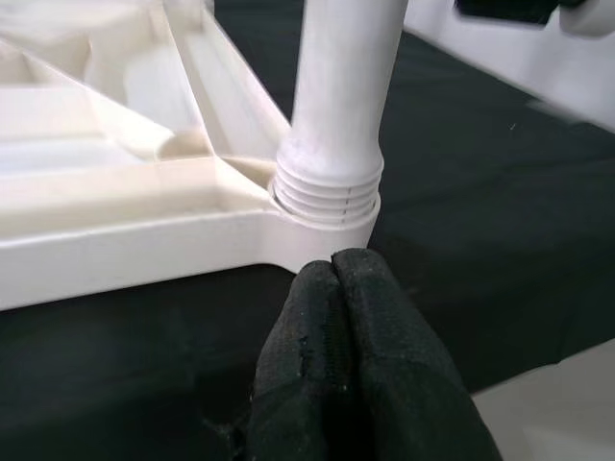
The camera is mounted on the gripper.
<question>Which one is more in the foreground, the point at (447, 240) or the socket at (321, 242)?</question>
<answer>The socket at (321, 242)</answer>
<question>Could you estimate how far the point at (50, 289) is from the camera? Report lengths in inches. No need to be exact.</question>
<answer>About 7 inches</answer>
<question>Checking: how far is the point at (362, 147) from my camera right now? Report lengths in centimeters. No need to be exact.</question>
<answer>About 18 centimeters</answer>
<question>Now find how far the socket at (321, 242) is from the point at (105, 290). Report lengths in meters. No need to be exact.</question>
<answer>About 0.12 meters</answer>
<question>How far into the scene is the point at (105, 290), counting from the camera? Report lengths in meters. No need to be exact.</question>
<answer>About 0.20 meters</answer>
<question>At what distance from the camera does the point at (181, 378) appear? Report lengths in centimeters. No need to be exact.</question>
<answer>About 18 centimeters</answer>
